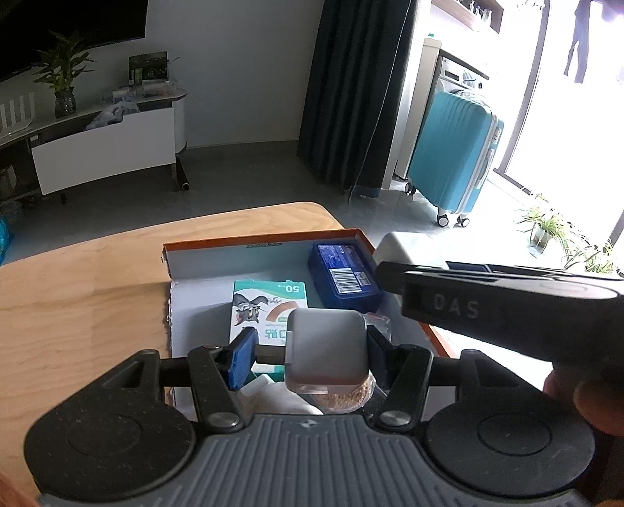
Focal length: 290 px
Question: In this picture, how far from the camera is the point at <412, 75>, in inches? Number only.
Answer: 39.8

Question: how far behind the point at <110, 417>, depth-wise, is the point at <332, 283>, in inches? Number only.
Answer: 9.0

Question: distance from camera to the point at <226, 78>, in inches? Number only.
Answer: 46.1

